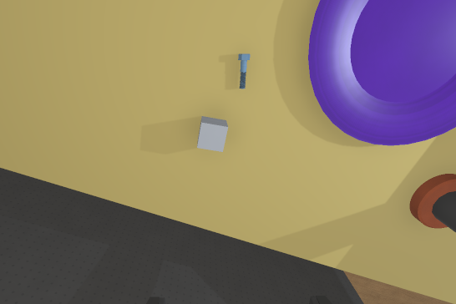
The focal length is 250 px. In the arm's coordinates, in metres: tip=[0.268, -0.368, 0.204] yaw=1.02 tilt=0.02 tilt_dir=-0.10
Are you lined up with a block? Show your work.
Block: at (212, 134)
Spot straight below the gripper: (215, 127)
Error right in the picture ≈ -0.003 m
Error up in the picture ≈ -0.008 m
Picture right, in the arm's axes = (cos(yaw), sin(yaw)) = (cos(1.02), sin(1.02)) = (0.523, 0.852)
Picture up, in the arm's axes = (-sin(yaw), cos(yaw)) = (-0.852, 0.523)
Move = error right · picture right + error up · picture up = -0.003 · (0.523, 0.852) + (-0.008) · (-0.852, 0.523) = (0.005, -0.007) m
New position = tip + move = (0.268, -0.368) + (0.005, -0.007) = (0.273, -0.375) m
Distance to move = √(0.005² + (-0.007)²) = 0.009 m
Lined up (within 0.02 m)? 0.009 < 0.02, so yes
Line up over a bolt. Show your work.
Bolt: at (243, 68)
Spot straight below the gripper: (215, 127)
Error right in the picture ≈ 0.036 m
Error up in the picture ≈ 0.069 m
Picture right, in the arm's axes = (cos(yaw), sin(yaw)) = (cos(1.02), sin(1.02)) = (0.523, 0.852)
Picture up, in the arm's axes = (-sin(yaw), cos(yaw)) = (-0.852, 0.523)
Move = error right · picture right + error up · picture up = 0.036 · (0.523, 0.852) + 0.069 · (-0.852, 0.523) = (-0.040, 0.067) m
New position = tip + move = (0.268, -0.368) + (-0.040, 0.067) = (0.228, -0.301) m
Distance to move = √((-0.040)² + 0.067²) = 0.078 m
Already lined up (within 0.02 m)? 0.078 ≥ 0.02, so no
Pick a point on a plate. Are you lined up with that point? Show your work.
Plate: at (395, 49)
Spot straight below the gripper: (215, 127)
Error right in the picture ≈ 0.224 m
Error up in the picture ≈ 0.087 m
Picture right, in the arm's axes = (cos(yaw), sin(yaw)) = (cos(1.02), sin(1.02)) = (0.523, 0.852)
Picture up, in the arm's axes = (-sin(yaw), cos(yaw)) = (-0.852, 0.523)
Move = error right · picture right + error up · picture up = 0.224 · (0.523, 0.852) + 0.087 · (-0.852, 0.523) = (0.043, 0.236) m
New position = tip + move = (0.268, -0.368) + (0.043, 0.236) = (0.311, -0.132) m
Distance to move = √(0.043² + 0.236²) = 0.240 m
Lined up (within 0.02 m)? 0.240 ≥ 0.02, so no
